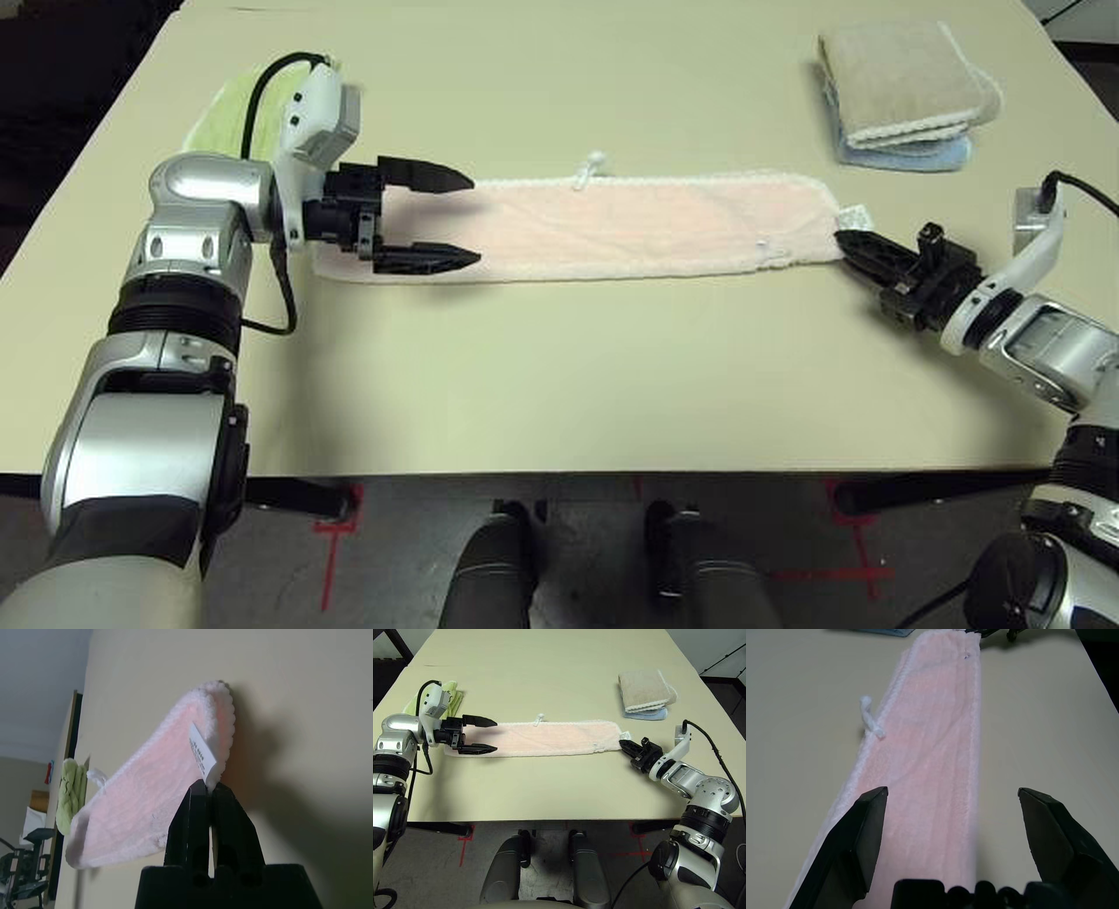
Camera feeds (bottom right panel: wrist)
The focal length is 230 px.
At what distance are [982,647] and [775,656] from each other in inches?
13.26

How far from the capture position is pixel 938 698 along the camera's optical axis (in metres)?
0.283

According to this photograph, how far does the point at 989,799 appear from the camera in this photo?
20.6 centimetres

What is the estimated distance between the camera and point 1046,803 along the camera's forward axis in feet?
0.313

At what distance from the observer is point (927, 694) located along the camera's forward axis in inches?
11.43

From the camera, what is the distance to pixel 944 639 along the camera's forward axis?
38.3cm

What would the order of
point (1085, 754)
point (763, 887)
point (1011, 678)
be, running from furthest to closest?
point (1011, 678)
point (1085, 754)
point (763, 887)

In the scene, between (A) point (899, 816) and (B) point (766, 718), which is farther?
(B) point (766, 718)

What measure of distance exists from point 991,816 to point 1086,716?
183 millimetres

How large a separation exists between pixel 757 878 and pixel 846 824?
13.9 cm

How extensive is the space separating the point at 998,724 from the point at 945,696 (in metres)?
0.073

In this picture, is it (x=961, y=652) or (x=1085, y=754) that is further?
(x=961, y=652)

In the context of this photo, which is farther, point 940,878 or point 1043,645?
point 1043,645

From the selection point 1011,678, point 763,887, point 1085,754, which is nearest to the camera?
point 763,887

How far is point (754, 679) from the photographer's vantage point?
332 millimetres

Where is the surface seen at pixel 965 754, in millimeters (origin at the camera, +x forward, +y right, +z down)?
(228, 32, -13)

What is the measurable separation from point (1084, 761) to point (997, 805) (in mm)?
107

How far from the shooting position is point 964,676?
0.325 meters

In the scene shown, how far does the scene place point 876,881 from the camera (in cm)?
16.1

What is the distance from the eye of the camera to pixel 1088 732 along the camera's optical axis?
25.7cm

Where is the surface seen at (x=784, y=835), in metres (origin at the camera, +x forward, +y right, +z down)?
(0.187, -0.120, 0.054)

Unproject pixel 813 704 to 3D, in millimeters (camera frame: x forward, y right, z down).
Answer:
(294, -151, -82)

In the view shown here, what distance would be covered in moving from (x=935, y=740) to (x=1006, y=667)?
19.3 cm
